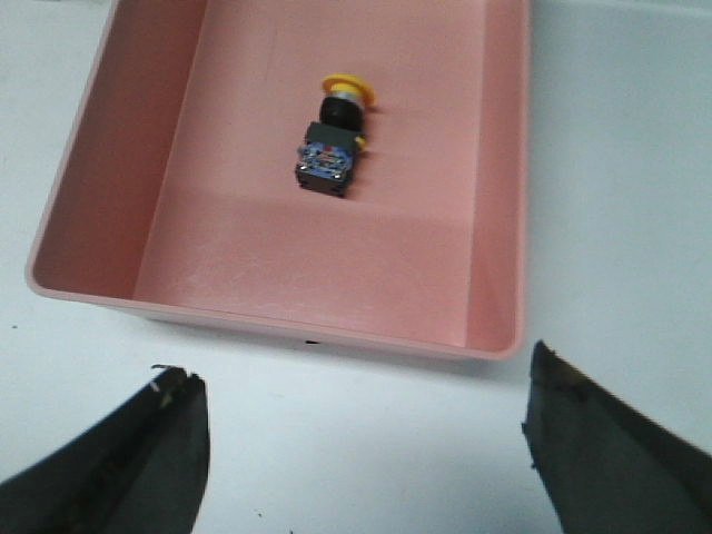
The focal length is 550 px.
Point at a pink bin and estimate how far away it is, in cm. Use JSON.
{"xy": [179, 219], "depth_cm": 37.8}
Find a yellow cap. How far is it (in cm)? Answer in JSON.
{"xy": [352, 83], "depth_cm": 37.5}
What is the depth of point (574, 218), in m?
0.383
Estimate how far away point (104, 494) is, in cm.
7.5
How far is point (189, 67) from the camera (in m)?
0.412
